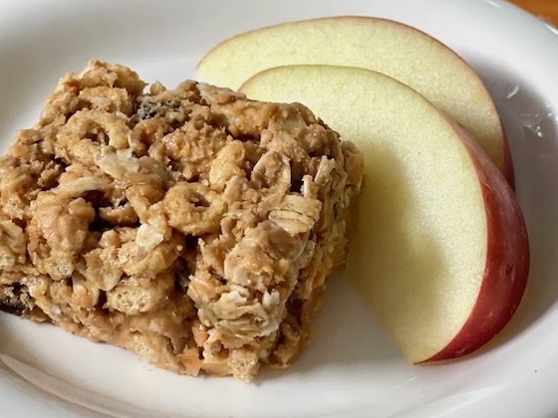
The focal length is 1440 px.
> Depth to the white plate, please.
approximately 0.267 m
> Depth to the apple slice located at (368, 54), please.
approximately 0.297 m
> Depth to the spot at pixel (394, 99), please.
approximately 0.278 m
